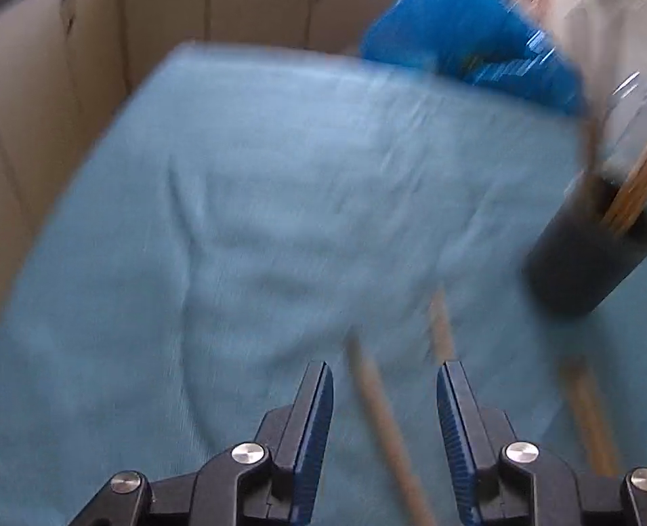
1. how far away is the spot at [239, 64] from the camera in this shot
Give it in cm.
47.5 centimetres
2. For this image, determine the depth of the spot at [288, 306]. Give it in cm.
27.2 centimetres
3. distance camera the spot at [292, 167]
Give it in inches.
14.2 inches
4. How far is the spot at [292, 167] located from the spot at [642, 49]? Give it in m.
0.776 metres
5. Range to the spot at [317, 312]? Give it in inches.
10.7 inches
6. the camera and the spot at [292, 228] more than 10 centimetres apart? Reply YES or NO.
YES
